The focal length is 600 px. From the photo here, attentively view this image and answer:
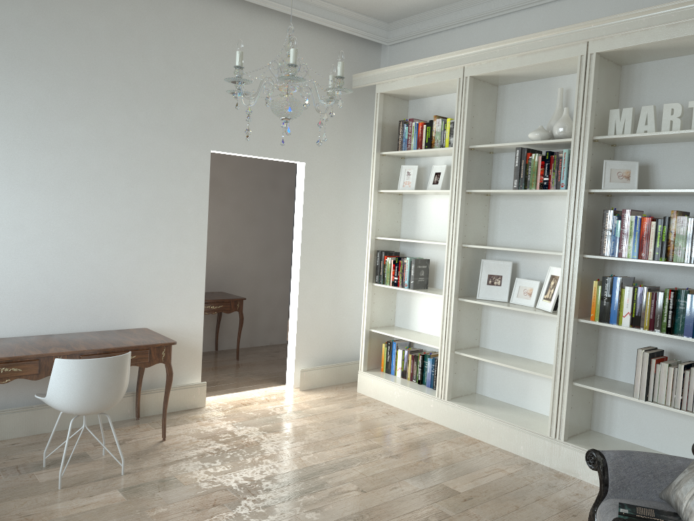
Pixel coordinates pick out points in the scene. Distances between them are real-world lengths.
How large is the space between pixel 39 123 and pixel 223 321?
3.27 metres

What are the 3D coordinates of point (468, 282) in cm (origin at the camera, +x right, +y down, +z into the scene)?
(94, 17, 465)

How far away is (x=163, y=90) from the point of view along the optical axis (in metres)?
4.39

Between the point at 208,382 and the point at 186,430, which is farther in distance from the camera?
the point at 208,382

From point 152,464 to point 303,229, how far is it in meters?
2.39

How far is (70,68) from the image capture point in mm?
3976

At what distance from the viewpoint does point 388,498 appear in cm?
333

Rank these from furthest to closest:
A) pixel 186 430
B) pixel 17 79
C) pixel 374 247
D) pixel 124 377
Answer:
pixel 374 247, pixel 186 430, pixel 17 79, pixel 124 377

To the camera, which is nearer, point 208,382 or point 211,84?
point 211,84

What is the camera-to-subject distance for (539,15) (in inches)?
173

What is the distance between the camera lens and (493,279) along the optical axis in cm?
452

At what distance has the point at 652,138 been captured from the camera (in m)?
3.58

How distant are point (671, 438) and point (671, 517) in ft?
5.00

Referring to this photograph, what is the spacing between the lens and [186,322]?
4.66m

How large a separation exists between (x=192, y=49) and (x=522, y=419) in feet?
11.9

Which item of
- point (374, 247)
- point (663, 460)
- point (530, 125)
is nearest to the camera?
point (663, 460)

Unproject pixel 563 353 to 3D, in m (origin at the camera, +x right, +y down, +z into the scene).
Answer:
(1.38, 0.59, 3.83)

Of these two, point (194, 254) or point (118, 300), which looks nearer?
point (118, 300)

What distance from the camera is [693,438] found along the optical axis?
3592 mm

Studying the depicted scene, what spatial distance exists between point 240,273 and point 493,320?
3149mm

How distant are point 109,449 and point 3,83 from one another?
2.37 m

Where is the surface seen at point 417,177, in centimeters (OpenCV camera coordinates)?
(62, -74, 534)

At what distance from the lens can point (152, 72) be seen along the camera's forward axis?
4.32 meters
